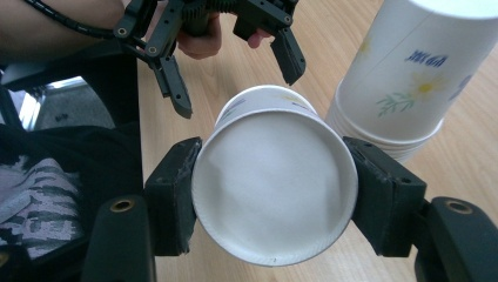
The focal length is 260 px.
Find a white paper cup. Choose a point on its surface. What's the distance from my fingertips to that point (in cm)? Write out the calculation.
Where the fingertips would meet: pixel (268, 155), depth ≈ 11.2 cm
White paper cup: pixel (275, 178), depth ≈ 8.1 cm
Forward = object depth − fingertip depth = 8.1 − 11.2 = -3.1 cm
Right of the fingertips ≈ 0.0 cm
Down from the fingertips ≈ 0.5 cm
Distance = √(forward² + right² + down²) = √((-3.1)² + 0.0² + 0.5²) = 3.1 cm
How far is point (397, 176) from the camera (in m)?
0.072
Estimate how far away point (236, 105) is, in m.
0.093
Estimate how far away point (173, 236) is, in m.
0.071
